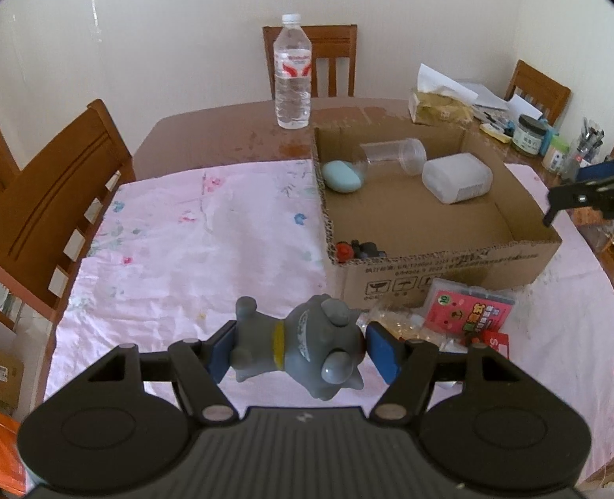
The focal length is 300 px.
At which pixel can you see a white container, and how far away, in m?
(458, 181), 0.326 m

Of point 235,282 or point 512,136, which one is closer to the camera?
point 235,282

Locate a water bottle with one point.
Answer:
(292,73)

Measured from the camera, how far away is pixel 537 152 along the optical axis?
1.578 feet

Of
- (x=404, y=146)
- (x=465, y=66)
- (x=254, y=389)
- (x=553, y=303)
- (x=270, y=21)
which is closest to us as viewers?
(x=254, y=389)

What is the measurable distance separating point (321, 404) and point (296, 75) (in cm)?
48.1

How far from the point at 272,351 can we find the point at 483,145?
0.402 meters

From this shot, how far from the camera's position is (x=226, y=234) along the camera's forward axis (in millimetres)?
333

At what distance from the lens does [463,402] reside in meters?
0.057

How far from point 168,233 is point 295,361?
279 millimetres

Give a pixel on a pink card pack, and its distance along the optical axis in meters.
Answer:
(467, 309), 0.228 meters

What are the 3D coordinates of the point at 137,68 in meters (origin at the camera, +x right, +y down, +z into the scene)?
(-0.751, -0.815, 0.962)

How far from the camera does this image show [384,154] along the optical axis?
355 mm

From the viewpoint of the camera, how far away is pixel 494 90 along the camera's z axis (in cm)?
120.6

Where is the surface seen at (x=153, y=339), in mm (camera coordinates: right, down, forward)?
(-147, 86, 244)

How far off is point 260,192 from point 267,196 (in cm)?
1.3

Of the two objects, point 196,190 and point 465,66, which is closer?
point 196,190

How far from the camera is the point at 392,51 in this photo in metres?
1.074

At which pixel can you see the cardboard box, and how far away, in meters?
[446, 264], 0.222 meters

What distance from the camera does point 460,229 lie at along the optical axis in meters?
0.318

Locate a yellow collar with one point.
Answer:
(279,345)

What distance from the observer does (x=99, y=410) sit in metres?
0.049

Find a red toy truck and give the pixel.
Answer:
(493, 343)
